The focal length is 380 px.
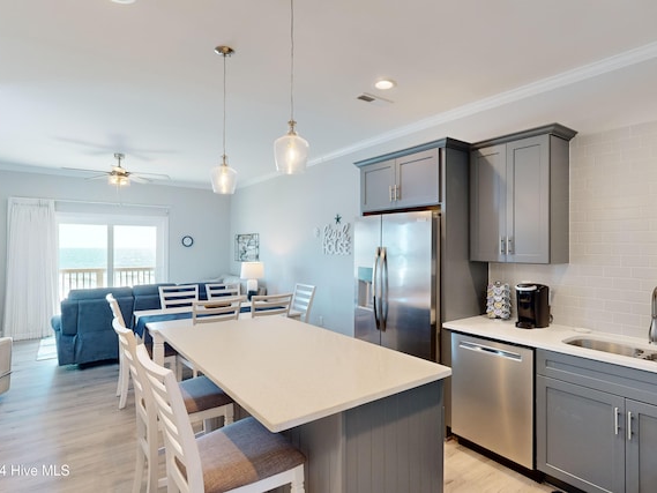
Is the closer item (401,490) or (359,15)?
(401,490)

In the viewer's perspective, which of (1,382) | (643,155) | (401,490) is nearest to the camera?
(401,490)

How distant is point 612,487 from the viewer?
205 centimetres

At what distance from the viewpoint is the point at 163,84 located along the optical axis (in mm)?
2948

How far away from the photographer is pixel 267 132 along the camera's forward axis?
4139 mm

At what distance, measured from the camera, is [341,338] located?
224 cm

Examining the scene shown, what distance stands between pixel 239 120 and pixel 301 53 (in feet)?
4.96

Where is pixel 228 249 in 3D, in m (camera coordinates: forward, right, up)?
(8.09, -2.12, -0.07)

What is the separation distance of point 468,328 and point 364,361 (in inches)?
49.6

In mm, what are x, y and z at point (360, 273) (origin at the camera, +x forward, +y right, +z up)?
(3449, 295, -241)

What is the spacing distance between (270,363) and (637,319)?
2.38 m

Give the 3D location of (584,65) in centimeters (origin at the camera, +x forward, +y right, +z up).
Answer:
(247, 168, 118)

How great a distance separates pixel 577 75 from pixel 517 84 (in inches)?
15.1

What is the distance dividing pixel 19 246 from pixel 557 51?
24.1 feet

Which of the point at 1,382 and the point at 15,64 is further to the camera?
the point at 1,382

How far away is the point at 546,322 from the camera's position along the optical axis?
2.74 m

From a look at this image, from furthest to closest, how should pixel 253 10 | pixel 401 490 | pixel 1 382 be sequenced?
1. pixel 1 382
2. pixel 253 10
3. pixel 401 490

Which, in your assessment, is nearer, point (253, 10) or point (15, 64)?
point (253, 10)

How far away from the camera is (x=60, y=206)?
641 cm

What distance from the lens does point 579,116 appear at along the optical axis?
2655 millimetres

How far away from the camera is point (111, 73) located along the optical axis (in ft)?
9.09

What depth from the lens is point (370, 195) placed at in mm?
3530

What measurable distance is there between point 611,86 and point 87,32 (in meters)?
3.24
